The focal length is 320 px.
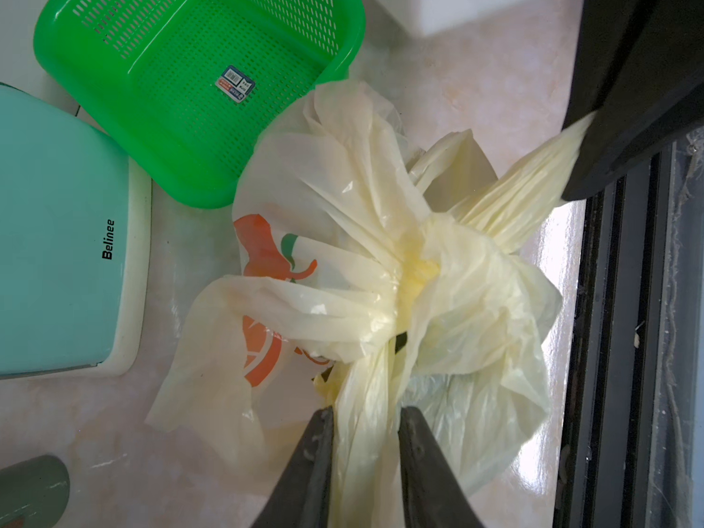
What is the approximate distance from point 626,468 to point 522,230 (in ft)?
1.052

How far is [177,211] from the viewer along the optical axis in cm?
41.6

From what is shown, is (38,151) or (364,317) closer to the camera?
(364,317)

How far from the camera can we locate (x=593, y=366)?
298 millimetres

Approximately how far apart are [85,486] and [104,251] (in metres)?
0.258

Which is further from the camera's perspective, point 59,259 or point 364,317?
point 59,259

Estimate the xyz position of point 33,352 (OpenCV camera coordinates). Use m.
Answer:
(-0.282, 0.073, 0.294)

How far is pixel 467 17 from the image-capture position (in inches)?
14.81

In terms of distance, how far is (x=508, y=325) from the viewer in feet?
0.318

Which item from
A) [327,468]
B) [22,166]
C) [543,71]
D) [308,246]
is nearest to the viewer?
[327,468]

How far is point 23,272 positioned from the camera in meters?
0.287

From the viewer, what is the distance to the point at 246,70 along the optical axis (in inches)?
16.72

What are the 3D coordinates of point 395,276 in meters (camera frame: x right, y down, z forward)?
(0.013, 0.003, 0.095)

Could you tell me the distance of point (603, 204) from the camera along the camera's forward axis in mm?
312

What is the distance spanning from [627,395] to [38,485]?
0.612 meters

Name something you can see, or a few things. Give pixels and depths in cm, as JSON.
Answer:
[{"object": "pale-yellow plastic bag", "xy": [331, 199], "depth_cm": 9.8}, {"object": "mint toaster", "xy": [14, 223], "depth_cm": 28.3}, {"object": "green plastic basket", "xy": [201, 76], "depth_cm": 43.7}, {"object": "loose knot", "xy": [416, 268], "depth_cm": 9.3}]

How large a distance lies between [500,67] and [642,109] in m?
0.340

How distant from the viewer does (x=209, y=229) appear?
0.402m
